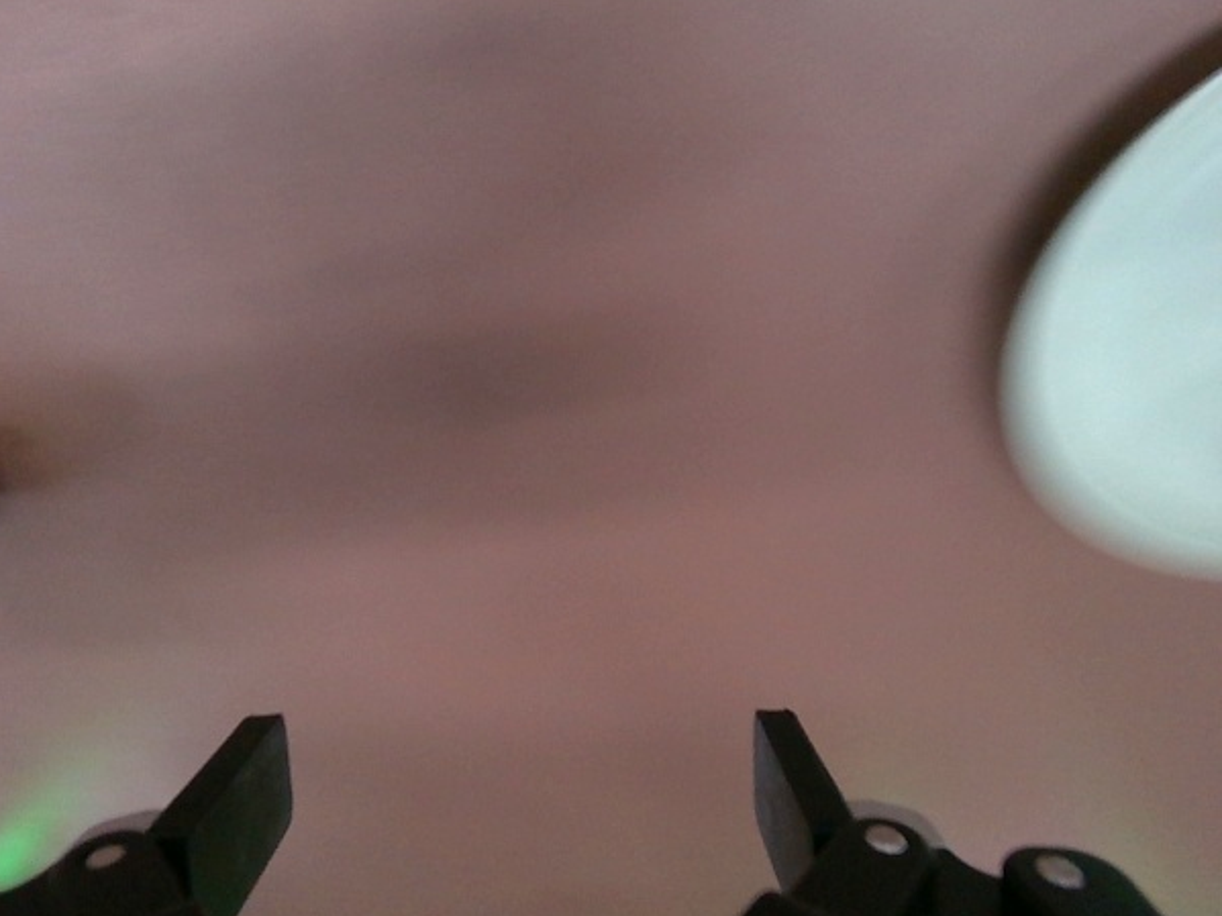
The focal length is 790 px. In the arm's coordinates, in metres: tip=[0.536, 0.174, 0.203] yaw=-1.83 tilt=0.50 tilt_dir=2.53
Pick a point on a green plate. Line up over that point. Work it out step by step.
Green plate: at (1129, 396)
Going straight down, the gripper lands at: (632, 319)
Offset right in the picture ≈ 0.198 m
Offset up in the picture ≈ -0.017 m
Picture right, in the arm's axes = (cos(yaw), sin(yaw)) = (cos(-1.83), sin(-1.83)) = (-0.256, -0.967)
Picture up, in the arm's axes = (-sin(yaw), cos(yaw)) = (0.967, -0.256)
Move = offset right × picture right + offset up × picture up = 0.198 × (-0.256, -0.967) + (-0.017) × (0.967, -0.256) = (-0.067, -0.187) m
New position = tip + move = (0.536, 0.174) + (-0.067, -0.187) = (0.469, -0.013) m
Distance to move = √((-0.067)² + (-0.187)²) = 0.199 m
Lined up to begin with (within 0.02 m)? 0.199 ≥ 0.02, so no
